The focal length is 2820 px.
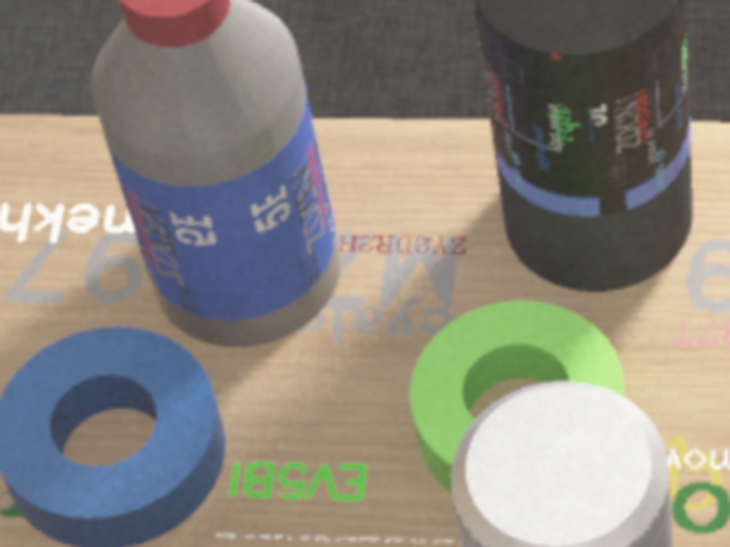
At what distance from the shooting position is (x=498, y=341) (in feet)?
2.761

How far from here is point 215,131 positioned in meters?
0.794

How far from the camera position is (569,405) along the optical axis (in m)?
0.689

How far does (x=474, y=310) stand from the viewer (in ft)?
2.785

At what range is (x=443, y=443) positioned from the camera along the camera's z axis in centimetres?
82.3

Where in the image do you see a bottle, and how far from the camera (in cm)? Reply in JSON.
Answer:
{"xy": [215, 151], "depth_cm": 79.6}

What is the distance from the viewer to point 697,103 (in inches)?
71.19

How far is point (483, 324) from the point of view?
33.29 inches
